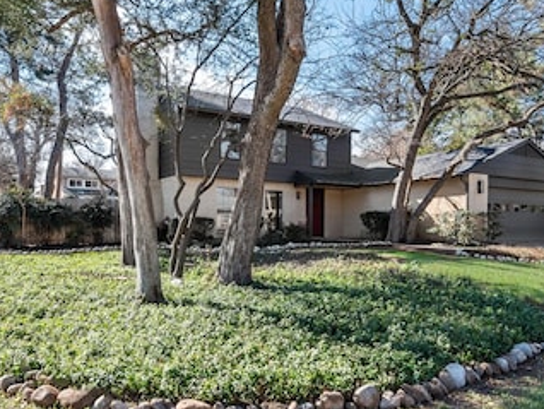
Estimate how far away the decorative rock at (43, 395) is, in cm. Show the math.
Edge pixels: (27, 396), (57, 396)
True span ≈ 23.4 cm
Span in pixels = 57 − 27 = 30 px
Focal length ≈ 490 px
Depth = focal length × true span ÷ span in pixels = 490 × 23.4 ÷ 30 = 382.2 cm
